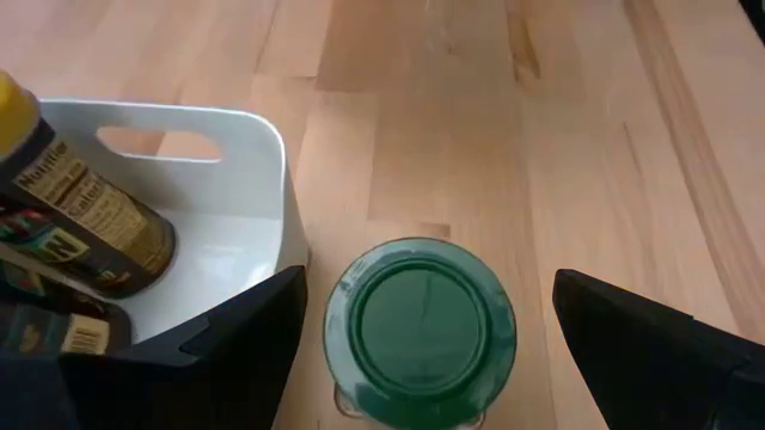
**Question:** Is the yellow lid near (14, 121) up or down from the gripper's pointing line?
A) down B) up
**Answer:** B) up

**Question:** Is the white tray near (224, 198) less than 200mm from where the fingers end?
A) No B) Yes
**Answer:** B) Yes

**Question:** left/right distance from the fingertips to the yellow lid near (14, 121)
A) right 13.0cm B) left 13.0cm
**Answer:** B) left 13.0cm

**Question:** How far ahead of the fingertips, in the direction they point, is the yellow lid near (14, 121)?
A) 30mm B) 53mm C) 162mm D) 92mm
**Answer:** A) 30mm

